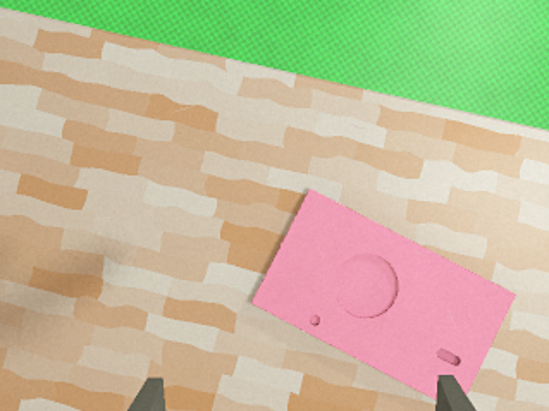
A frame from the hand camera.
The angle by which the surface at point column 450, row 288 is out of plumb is 90 deg.
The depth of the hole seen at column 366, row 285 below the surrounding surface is 0.004 m.
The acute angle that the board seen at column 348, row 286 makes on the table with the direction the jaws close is 28 deg.
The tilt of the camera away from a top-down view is 4 deg.
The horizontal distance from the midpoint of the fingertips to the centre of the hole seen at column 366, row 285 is 0.050 m.
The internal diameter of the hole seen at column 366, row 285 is 0.047 m.
